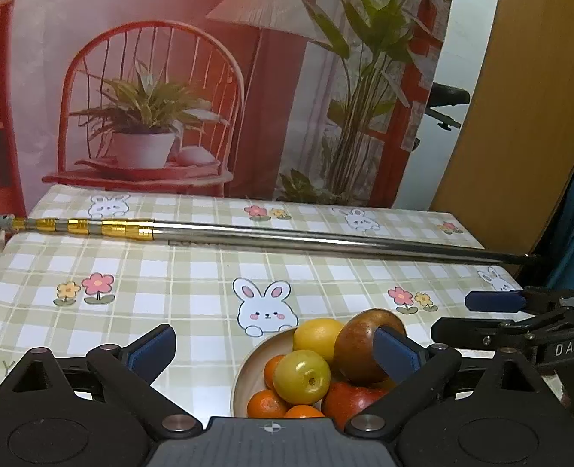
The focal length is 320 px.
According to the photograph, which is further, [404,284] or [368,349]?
[404,284]

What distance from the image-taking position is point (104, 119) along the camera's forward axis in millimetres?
581

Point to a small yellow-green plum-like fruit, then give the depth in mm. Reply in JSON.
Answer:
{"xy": [301, 378], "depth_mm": 232}

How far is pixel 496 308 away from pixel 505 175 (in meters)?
0.584

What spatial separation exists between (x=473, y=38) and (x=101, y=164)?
56.93 inches

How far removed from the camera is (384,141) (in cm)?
83.5

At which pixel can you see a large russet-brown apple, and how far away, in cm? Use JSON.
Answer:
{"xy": [355, 348], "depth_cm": 23.6}

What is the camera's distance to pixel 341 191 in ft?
2.904

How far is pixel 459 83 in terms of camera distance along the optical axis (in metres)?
1.110

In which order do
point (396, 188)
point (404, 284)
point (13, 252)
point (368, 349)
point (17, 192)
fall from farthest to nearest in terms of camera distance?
1. point (396, 188)
2. point (17, 192)
3. point (404, 284)
4. point (13, 252)
5. point (368, 349)

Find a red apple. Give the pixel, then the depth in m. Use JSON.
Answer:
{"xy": [349, 399], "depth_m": 0.226}

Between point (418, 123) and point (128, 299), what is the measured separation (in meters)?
0.851

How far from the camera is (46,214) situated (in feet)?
1.396

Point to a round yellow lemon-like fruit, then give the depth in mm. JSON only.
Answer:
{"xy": [318, 337], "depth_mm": 287}

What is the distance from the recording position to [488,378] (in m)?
0.069

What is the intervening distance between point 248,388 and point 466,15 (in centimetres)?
152.0

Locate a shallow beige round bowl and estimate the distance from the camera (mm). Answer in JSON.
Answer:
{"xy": [267, 348], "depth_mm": 299}

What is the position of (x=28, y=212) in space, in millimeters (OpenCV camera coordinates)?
(-635, -63, 602)

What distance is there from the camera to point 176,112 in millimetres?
636

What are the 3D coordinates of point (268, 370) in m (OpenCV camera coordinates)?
(-0.017, 0.124, 0.274)

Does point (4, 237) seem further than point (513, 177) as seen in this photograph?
No

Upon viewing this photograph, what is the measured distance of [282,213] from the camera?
58.4cm
